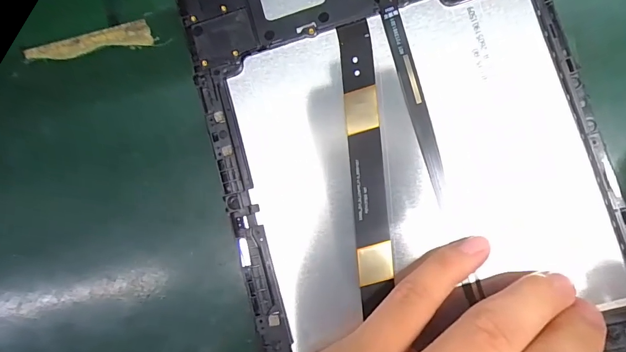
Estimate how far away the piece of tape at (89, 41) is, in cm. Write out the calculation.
Endpoints: (22, 52), (151, 32)
Physical size ~ 6.7 cm
Apparent size = sqrt((151 - 22)**2 + (52 - 32)**2) = 131 px
Focal length ~ 370 px
Depth = focal length * physical size / apparent size = 370 * 6.7 / 131 = 18.9 cm
